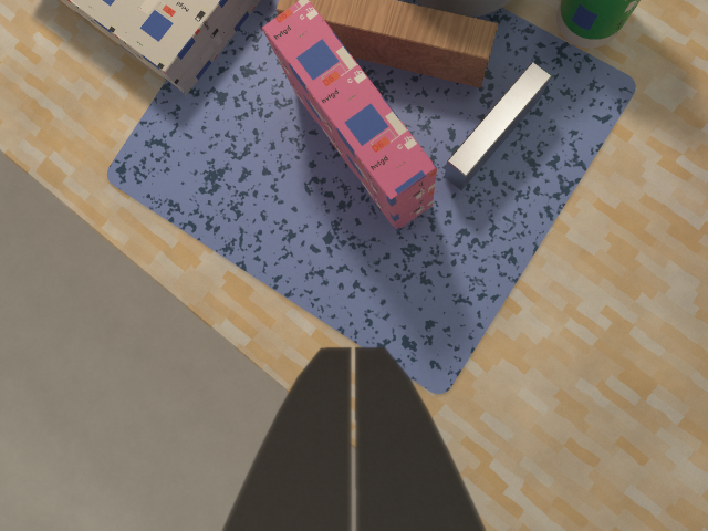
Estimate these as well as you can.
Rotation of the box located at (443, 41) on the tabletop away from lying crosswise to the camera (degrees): 17
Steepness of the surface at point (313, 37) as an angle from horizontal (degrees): 0
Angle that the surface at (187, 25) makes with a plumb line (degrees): 90
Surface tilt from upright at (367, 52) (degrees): 0
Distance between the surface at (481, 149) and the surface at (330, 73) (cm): 12.8
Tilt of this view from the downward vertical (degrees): 9
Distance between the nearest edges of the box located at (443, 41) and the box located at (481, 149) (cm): 2.5
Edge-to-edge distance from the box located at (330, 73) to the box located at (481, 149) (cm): 2.1
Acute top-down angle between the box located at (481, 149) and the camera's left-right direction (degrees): 49
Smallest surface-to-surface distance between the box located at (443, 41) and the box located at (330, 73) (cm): 1.4
